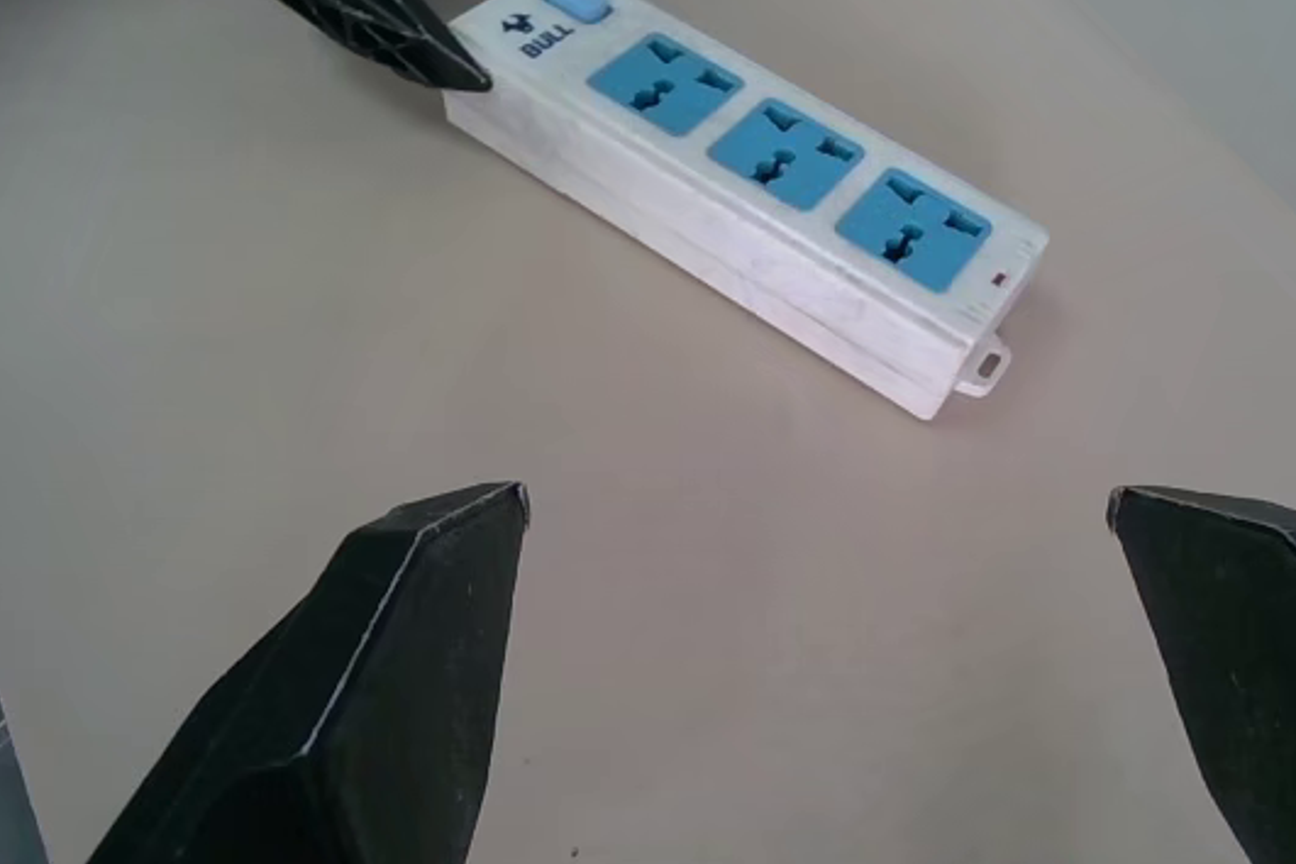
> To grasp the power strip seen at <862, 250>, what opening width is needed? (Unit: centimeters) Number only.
6
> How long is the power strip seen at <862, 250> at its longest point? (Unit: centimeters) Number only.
17
